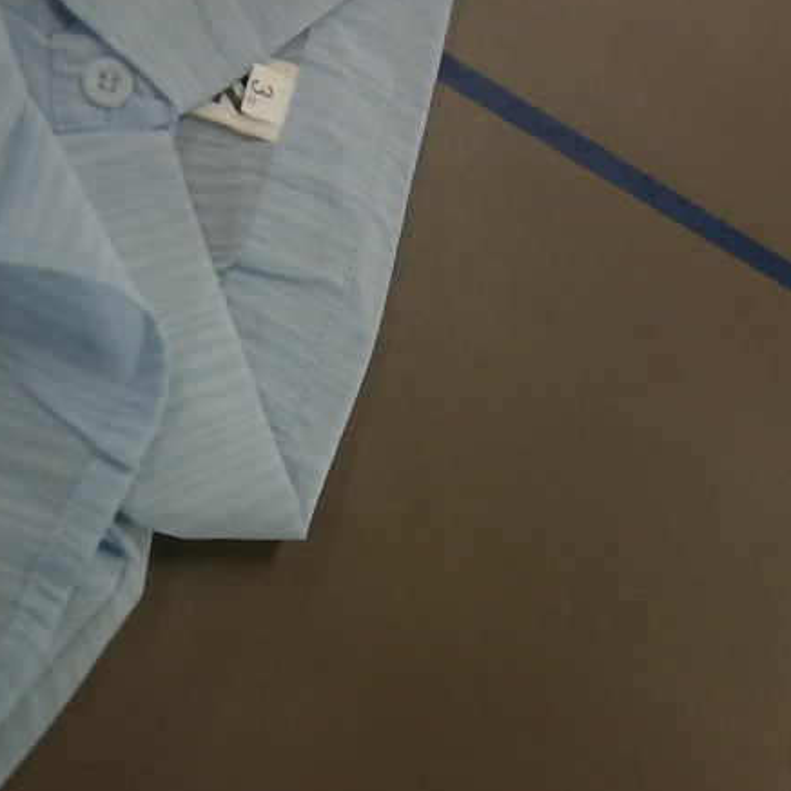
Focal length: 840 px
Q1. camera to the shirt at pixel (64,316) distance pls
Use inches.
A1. 7.4 inches.

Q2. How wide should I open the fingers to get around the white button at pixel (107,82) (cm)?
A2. I'd put it at 1.2 centimetres.

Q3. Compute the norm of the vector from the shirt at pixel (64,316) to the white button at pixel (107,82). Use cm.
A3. It comes to 6.4 centimetres.

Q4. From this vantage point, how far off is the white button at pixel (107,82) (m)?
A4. Its depth is about 0.208 metres.

